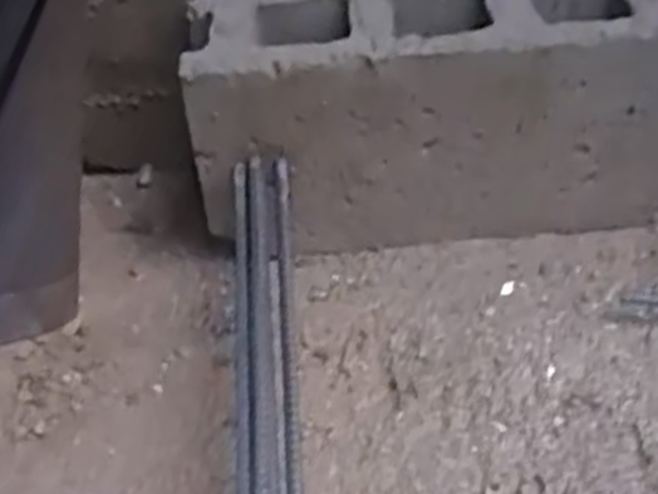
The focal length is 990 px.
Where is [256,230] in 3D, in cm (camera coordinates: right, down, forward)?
(-5.6, -1.3, 77.6)

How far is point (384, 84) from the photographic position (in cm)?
70.6

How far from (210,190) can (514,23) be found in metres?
0.266

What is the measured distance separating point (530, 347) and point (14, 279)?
407 mm

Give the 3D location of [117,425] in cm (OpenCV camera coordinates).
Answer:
(-15.7, 13.2, 74.1)

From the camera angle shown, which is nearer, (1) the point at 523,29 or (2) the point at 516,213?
(1) the point at 523,29

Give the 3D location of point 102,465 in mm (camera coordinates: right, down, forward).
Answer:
(-161, 156, 713)

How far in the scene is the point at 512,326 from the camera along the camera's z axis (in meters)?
0.757

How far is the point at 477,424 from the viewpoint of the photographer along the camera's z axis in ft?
2.316

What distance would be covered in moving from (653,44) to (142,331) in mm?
440

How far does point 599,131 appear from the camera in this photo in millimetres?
744

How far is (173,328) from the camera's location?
0.789 m

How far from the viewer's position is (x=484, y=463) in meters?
0.688

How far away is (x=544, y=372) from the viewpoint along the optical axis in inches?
28.56

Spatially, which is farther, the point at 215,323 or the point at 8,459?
the point at 215,323

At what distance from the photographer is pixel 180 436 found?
0.720 meters

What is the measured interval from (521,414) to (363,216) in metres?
0.207

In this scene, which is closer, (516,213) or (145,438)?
(145,438)

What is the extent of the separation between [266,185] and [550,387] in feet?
0.871

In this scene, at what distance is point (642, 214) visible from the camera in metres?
0.808

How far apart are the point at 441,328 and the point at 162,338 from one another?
0.219 metres
